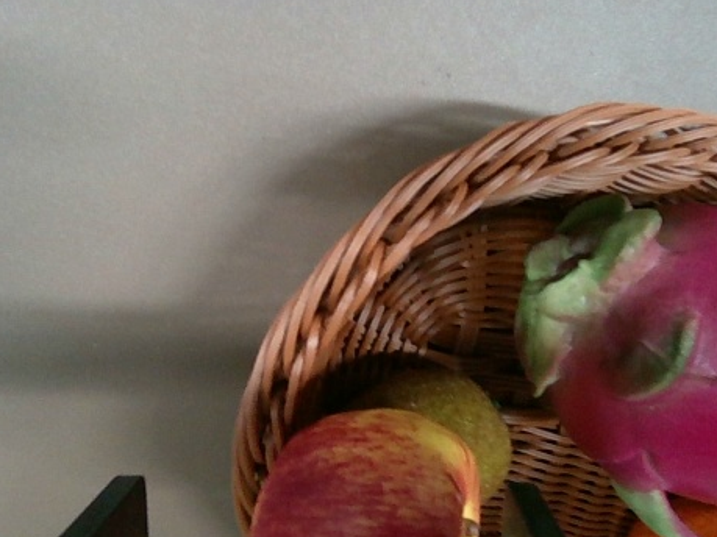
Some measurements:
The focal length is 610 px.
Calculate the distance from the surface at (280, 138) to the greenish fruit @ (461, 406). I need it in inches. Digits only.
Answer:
4.6
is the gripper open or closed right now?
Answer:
open, fingers spread apart
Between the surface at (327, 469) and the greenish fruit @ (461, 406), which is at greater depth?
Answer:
greenish fruit @ (461, 406)
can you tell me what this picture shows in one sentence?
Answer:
a woven wicker basket on a plain grey surface holds a pink dragon fruit, a red and yellow apple, a greenish-brown fruit and a bit of something orange, with dark gripper tips at the bottom edge.
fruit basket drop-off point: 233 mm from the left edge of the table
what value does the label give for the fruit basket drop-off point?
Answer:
the label gives 233 mm.
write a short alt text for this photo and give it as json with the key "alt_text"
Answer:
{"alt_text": "a wicker basket of fruit on a grey surface, seen from above by a gripper camera"}
